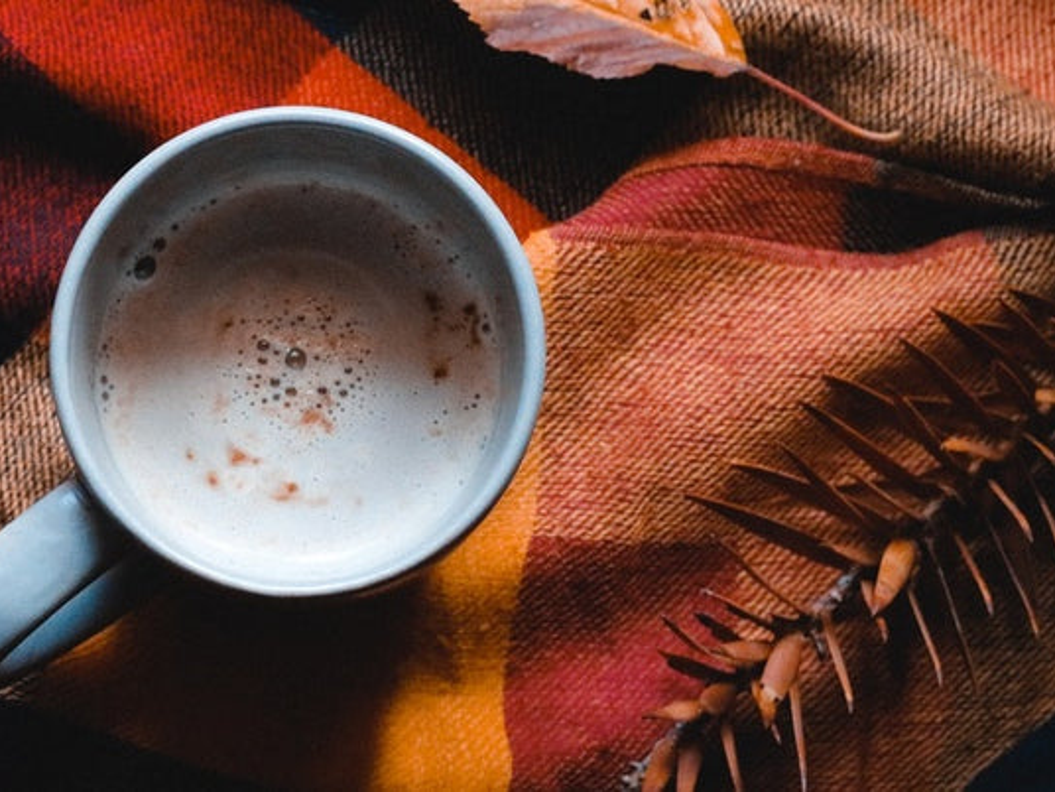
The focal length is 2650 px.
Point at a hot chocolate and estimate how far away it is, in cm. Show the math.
Position in the image: (300, 373)
Endpoints: (95, 365), (502, 385)
Span in pixels = sqrt((502 - 95)^2 + (385 - 365)^2) = 407 px
Real span: about 7.6 cm
Depth = focal length * real span / span in pixels = 2650 * 7.6 / 407 = 49.5 cm
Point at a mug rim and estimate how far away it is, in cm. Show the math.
Position in the image: (493, 456)
Endpoints: (52, 306), (540, 395)
Span in pixels = sqrt((540 - 52)^2 + (395 - 306)^2) = 496 px
Real span: about 8.6 cm
Depth = focal length * real span / span in pixels = 2650 * 8.6 / 496 = 45.9 cm
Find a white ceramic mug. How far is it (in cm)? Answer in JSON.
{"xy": [264, 385], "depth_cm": 49.5}
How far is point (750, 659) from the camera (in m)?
0.464
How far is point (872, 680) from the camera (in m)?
0.491
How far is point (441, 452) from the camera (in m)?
0.488
